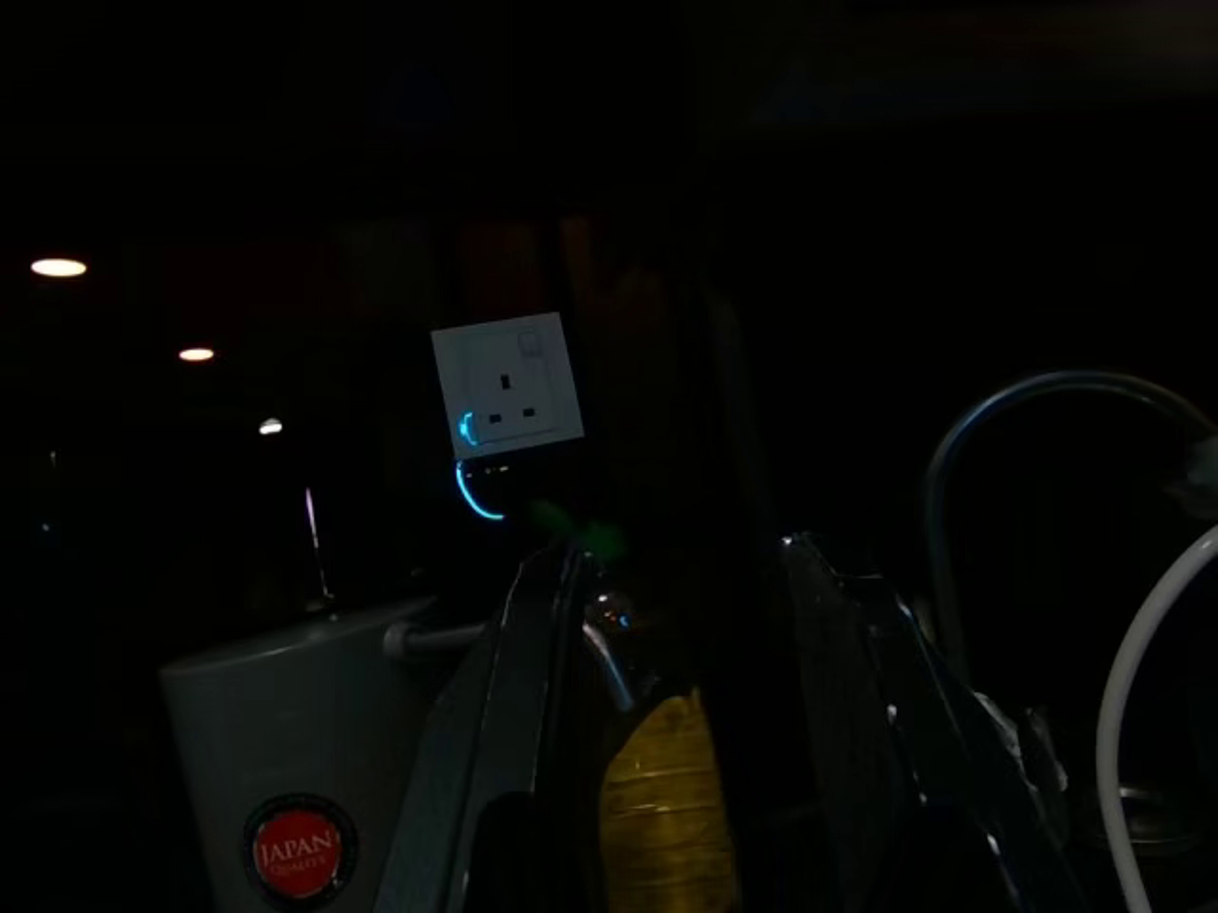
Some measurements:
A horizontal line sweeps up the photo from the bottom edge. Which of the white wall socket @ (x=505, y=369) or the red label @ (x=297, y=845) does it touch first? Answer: the red label
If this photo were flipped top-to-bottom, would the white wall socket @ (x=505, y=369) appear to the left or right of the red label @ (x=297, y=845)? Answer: right
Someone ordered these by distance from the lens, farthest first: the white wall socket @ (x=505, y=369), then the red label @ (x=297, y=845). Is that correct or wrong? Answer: correct
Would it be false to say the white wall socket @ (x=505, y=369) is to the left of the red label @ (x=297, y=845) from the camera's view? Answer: yes
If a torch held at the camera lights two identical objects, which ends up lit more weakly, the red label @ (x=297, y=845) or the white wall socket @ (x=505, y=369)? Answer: the white wall socket
